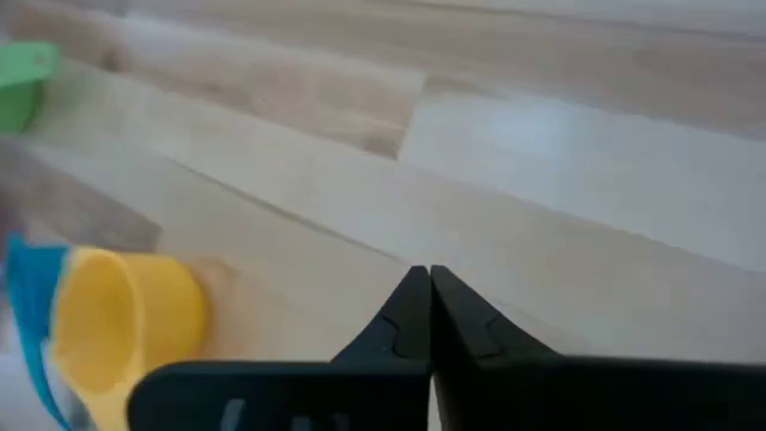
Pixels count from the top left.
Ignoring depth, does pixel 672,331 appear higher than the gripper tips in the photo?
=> no
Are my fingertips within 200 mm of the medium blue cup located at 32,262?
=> no
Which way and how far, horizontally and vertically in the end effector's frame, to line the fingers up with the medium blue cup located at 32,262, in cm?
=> left: 26.2 cm and down: 6.8 cm
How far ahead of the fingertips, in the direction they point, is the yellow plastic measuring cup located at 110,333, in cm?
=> roughly 8.3 cm
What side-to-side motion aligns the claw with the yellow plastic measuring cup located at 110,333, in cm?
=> left: 16.8 cm
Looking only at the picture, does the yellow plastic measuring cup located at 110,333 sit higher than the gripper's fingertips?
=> no
